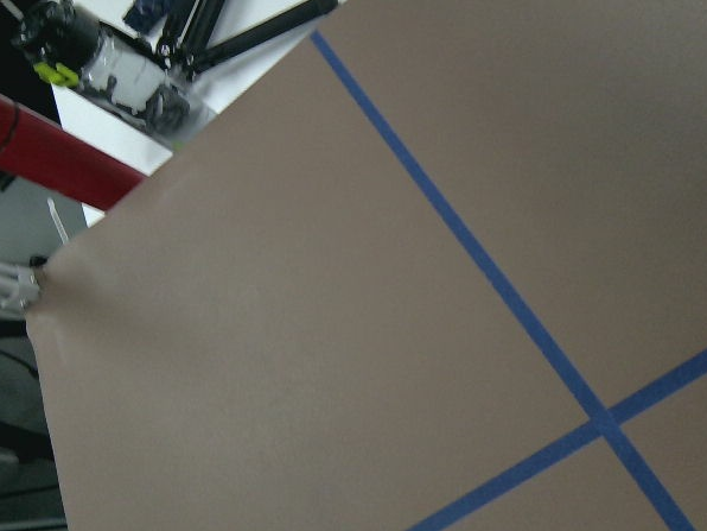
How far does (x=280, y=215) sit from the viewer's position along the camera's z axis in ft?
1.475

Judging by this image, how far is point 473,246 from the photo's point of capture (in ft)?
1.192

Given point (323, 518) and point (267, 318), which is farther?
point (267, 318)

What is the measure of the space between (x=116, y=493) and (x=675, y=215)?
45.0cm

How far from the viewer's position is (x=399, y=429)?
352 millimetres

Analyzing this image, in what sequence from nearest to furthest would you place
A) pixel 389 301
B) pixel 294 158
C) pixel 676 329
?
1. pixel 676 329
2. pixel 389 301
3. pixel 294 158

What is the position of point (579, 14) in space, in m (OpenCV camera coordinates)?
(0.155, -0.172, 0.377)

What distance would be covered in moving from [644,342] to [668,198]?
0.085 meters

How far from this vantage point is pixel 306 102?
473 mm

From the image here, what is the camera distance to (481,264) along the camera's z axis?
0.357m

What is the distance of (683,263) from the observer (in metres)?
0.302

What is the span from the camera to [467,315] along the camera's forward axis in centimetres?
35.2

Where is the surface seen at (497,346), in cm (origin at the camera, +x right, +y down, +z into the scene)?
(8.8, 5.0, 33.7)

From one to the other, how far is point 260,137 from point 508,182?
229 millimetres

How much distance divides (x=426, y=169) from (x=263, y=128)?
167mm

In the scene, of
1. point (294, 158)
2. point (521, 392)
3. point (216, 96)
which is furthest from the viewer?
point (216, 96)

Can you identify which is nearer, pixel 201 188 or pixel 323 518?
pixel 323 518

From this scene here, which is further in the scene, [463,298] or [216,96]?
[216,96]

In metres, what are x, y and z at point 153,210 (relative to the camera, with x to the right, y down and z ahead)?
(-0.189, -0.052, 0.524)

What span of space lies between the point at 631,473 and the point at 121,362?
403 mm

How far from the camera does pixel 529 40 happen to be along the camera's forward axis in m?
0.389

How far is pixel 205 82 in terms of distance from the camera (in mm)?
700

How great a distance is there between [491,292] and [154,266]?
308 mm
